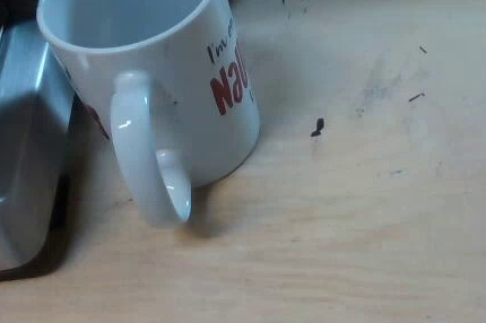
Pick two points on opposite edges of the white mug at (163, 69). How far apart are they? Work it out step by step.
True size ≈ 7.4 cm
Opposite edges: (92, 110), (235, 30)
Size in the image = √((235 - 92)² + (110 - 30)²) = 164 px
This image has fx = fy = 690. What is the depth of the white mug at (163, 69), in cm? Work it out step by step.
Distance from the camera = focal length · true size / size in the image = 690 · 7.4 / 164 = 31.1 cm
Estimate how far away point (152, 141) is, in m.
0.278
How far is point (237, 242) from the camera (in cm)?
33.6
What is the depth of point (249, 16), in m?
0.429
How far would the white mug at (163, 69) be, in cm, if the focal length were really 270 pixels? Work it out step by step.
Distance from the camera = focal length · true size / size in the image = 270 · 7.4 / 164 = 12.2 cm
